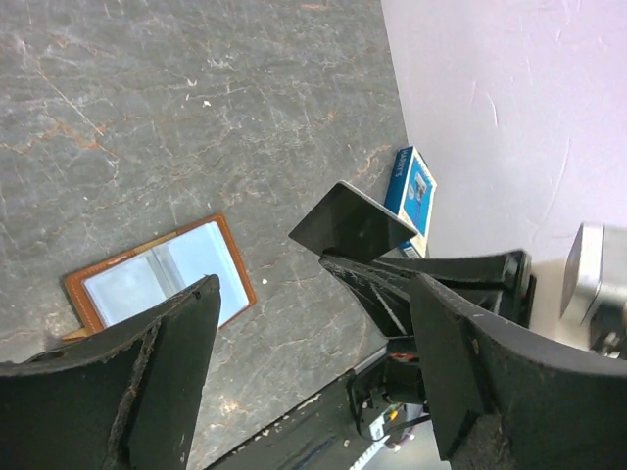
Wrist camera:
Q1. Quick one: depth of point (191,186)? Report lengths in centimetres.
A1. Roughly 37.8 cm.

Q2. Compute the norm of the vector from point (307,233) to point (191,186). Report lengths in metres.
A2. Roughly 0.171 m.

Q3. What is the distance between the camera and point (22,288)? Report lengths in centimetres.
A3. Roughly 26.2 cm.

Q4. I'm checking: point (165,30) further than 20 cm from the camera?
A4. Yes.

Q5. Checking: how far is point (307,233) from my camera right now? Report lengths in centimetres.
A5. Roughly 26.3 cm.

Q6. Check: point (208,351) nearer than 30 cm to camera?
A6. Yes.

